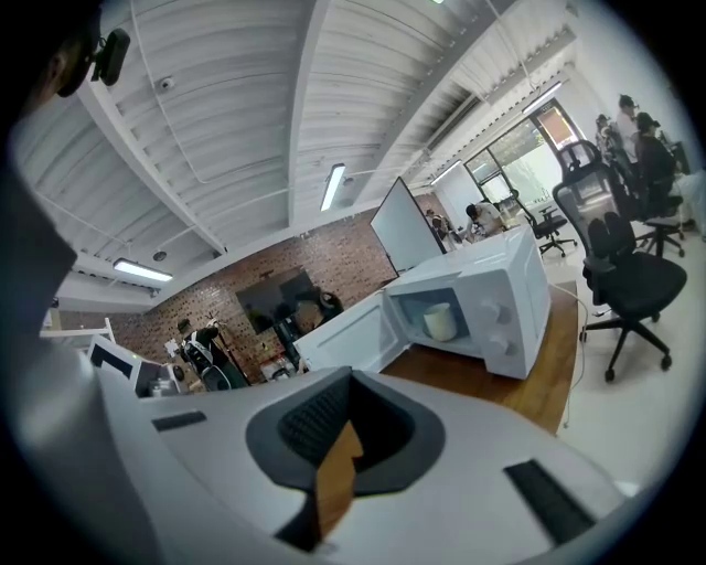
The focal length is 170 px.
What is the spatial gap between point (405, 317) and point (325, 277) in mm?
2936

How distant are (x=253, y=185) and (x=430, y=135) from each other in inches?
140.12

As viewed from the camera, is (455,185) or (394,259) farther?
(455,185)

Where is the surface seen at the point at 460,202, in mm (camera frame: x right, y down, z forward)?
(3425, -2540, 4485)

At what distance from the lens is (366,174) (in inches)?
122.36

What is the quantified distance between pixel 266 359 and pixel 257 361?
6.44 inches

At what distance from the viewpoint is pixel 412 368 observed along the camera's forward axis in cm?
48.1

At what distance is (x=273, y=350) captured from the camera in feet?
8.405

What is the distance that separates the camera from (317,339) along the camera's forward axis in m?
0.473

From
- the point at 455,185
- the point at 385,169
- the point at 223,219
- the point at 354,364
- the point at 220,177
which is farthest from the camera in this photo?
the point at 455,185

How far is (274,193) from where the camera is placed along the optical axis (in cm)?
206.6

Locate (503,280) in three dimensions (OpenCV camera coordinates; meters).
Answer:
(0.224, -0.002, 0.198)

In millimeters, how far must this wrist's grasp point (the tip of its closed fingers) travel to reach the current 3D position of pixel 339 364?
432

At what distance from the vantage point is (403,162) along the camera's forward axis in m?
3.347

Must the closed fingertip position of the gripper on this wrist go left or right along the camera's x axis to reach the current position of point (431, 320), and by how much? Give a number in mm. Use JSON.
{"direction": "right", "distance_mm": 228}

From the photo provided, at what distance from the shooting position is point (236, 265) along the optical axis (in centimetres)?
290.5

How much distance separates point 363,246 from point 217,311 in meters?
3.360

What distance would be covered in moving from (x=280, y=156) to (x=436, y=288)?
2.421 m

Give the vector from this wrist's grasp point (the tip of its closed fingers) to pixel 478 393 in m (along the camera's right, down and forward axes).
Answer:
(0.276, 0.186, 0.162)

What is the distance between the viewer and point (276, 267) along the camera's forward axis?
123.88 inches

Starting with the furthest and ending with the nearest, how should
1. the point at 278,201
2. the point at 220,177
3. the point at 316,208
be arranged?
the point at 316,208 → the point at 278,201 → the point at 220,177

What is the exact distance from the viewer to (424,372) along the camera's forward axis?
43.3 cm

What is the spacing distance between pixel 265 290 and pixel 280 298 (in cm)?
26.4

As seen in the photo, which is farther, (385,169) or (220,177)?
(385,169)

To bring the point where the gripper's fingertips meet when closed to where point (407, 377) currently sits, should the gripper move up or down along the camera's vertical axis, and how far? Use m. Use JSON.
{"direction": "down", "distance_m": 0.234}

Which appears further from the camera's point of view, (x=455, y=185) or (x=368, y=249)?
(x=455, y=185)

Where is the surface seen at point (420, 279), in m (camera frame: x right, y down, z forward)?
(0.176, -0.006, 0.416)
